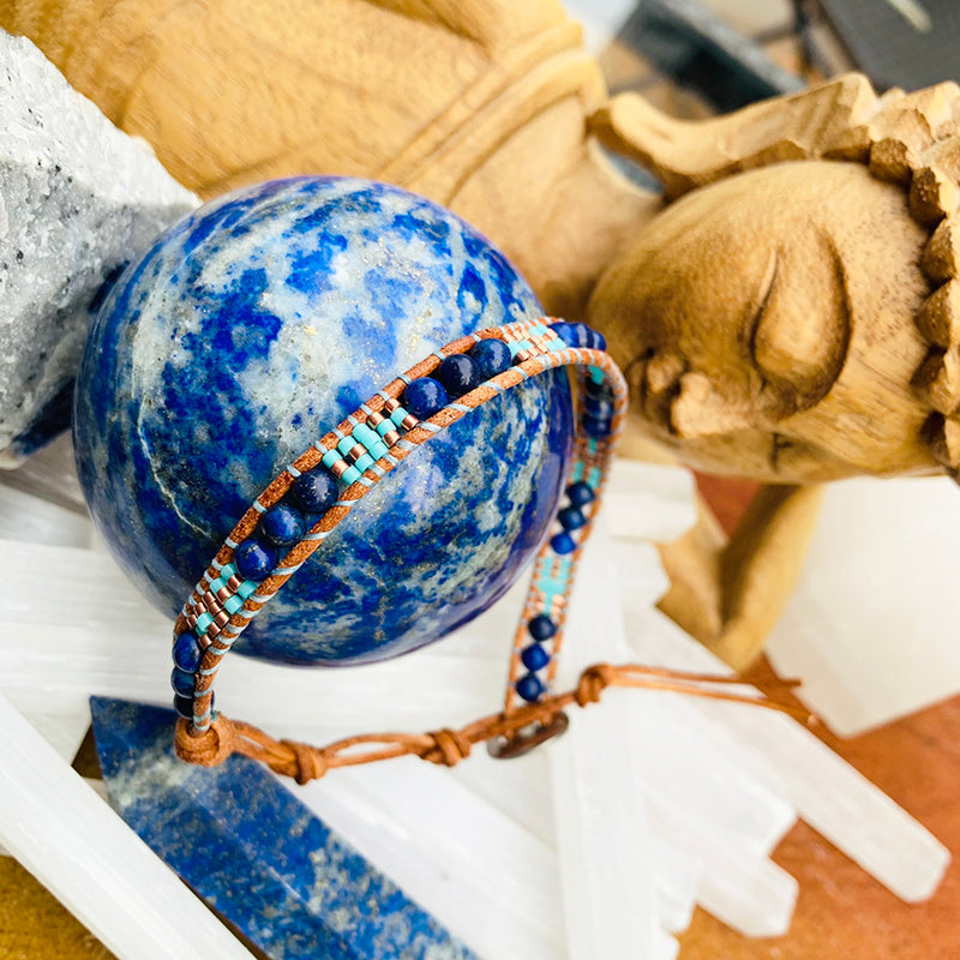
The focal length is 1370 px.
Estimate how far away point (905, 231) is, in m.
0.185
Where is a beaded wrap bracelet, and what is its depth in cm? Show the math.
Location: (384, 451)
Edges: (175, 639), (618, 372)
Size in pixels = √((618 − 175)² + (639 − 372)²) = 517 px
Actual size ≈ 5.8 cm
Depth = focal length × actual size ÷ size in pixels = 1370 × 5.8 ÷ 517 = 15.4 cm
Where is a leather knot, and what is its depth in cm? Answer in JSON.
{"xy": [205, 742], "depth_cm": 16.7}
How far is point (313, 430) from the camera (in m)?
0.152
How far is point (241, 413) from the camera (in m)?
0.152
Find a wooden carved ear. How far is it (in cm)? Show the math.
Location: (737, 133)
Edges: (605, 145), (871, 114)
Size in pixels = √((871 − 605)² + (145 − 114)²) = 268 px
Actual size ≈ 4.4 cm
Depth = focal length × actual size ÷ size in pixels = 1370 × 4.4 ÷ 268 = 22.5 cm
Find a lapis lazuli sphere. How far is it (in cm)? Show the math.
Location: (291, 379)
Edges: (132, 264), (514, 577)
Size in pixels = √((514 − 132)² + (577 − 264)²) = 494 px
Actual size ≈ 5.7 cm
Depth = focal length × actual size ÷ size in pixels = 1370 × 5.7 ÷ 494 = 15.8 cm
